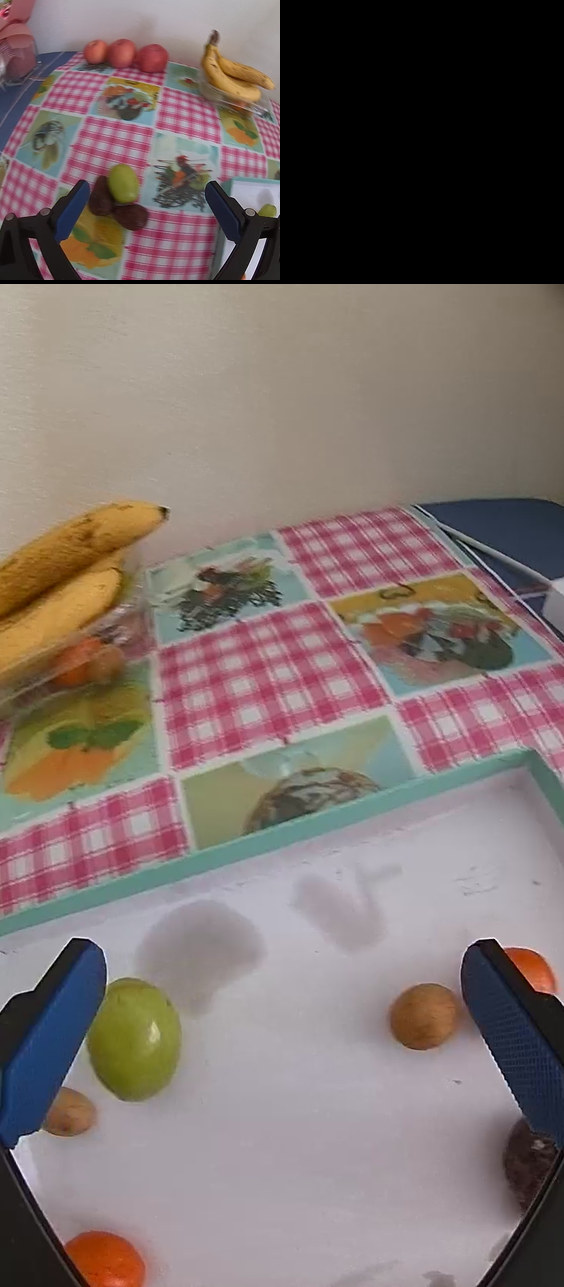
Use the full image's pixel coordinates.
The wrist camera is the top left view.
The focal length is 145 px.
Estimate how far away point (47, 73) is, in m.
0.310
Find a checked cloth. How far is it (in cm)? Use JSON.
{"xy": [120, 119], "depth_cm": 23.7}
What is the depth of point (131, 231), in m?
0.160
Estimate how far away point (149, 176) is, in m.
0.201
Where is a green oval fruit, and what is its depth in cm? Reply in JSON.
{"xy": [123, 184], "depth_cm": 16.1}
